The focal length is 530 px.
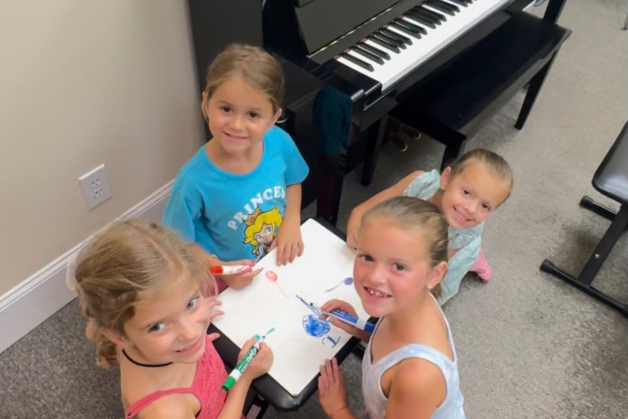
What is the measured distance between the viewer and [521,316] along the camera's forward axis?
1809mm

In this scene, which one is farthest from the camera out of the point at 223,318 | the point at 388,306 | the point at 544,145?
the point at 544,145

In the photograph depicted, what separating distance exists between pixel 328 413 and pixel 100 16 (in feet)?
3.58

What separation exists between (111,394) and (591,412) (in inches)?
55.7

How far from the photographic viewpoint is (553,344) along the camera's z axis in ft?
5.73

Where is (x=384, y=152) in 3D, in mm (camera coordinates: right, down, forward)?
(308, -247, 2322)

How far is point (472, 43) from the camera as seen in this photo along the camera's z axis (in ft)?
5.61

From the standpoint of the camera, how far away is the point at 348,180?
221 centimetres

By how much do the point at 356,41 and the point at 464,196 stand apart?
543mm

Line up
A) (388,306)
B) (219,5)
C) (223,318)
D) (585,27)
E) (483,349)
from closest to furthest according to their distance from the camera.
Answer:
(388,306) → (223,318) → (219,5) → (483,349) → (585,27)

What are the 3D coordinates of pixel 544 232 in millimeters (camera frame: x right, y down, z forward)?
(897, 91, 2074)

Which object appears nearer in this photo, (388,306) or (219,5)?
(388,306)

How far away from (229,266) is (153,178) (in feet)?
2.40

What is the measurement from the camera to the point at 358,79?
4.53 ft

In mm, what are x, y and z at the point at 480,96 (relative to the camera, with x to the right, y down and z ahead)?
(567, -382, 1812)

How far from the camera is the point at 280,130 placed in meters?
1.36

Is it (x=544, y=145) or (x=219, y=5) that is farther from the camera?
(x=544, y=145)

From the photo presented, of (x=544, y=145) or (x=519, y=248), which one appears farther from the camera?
(x=544, y=145)

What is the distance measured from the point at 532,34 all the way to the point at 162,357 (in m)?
1.88

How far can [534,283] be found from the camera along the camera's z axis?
191 cm

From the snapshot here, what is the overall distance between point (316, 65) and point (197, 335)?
0.81 metres

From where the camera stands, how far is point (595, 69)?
2.86 metres

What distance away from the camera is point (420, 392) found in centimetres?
91
